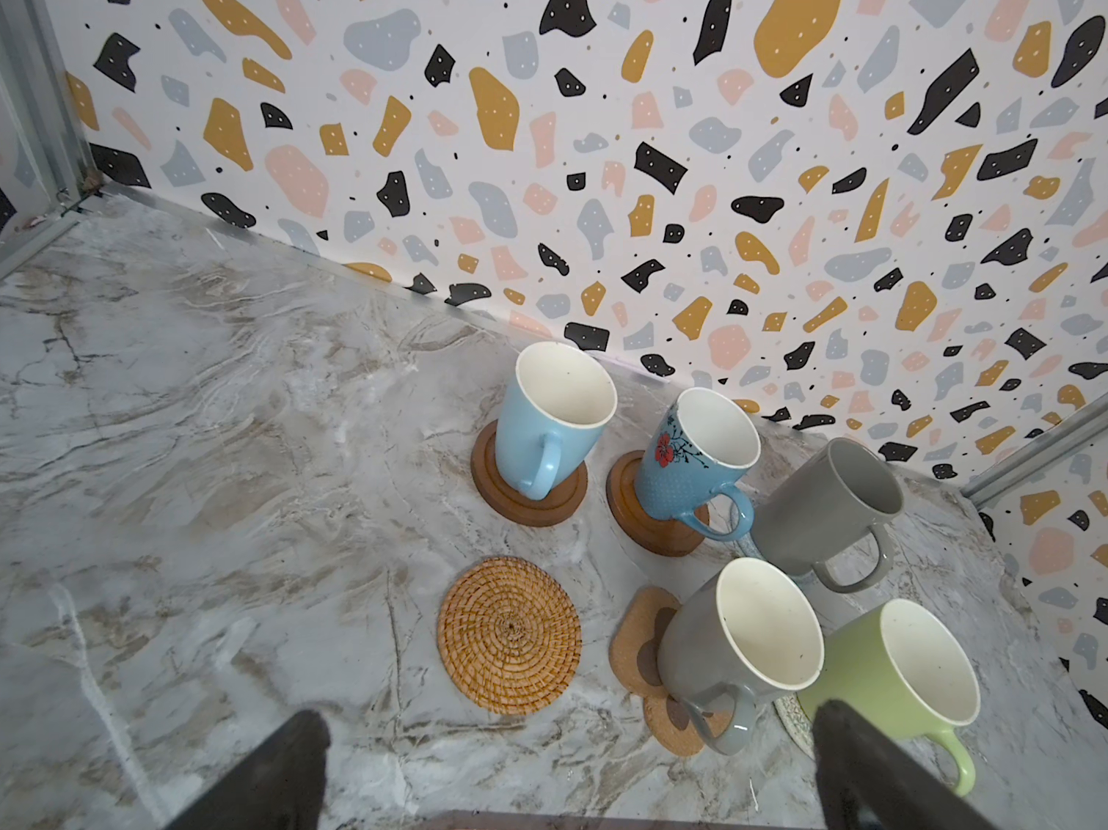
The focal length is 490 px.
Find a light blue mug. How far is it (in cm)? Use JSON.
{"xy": [558, 389], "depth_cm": 40.5}
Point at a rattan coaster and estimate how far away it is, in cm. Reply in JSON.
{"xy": [510, 625], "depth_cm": 35.9}
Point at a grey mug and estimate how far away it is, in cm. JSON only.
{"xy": [837, 502], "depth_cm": 42.4}
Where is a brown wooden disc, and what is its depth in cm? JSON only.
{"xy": [529, 512], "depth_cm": 41.6}
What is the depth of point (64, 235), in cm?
41.3
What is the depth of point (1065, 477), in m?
0.684
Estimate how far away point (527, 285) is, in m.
0.563
